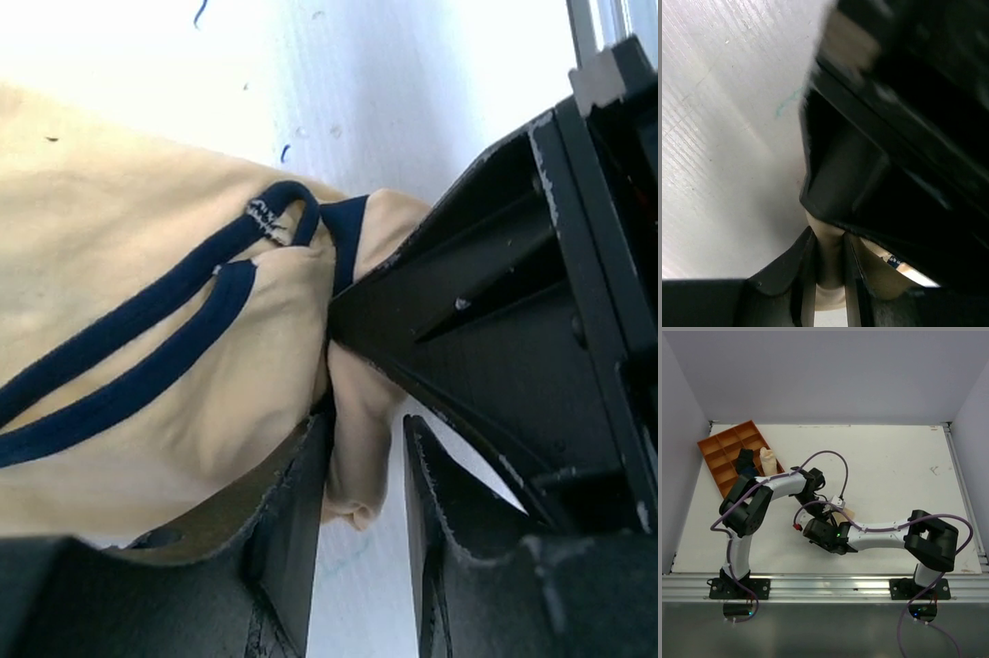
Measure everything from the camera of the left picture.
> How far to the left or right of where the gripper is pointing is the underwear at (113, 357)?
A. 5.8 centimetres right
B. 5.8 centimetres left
B
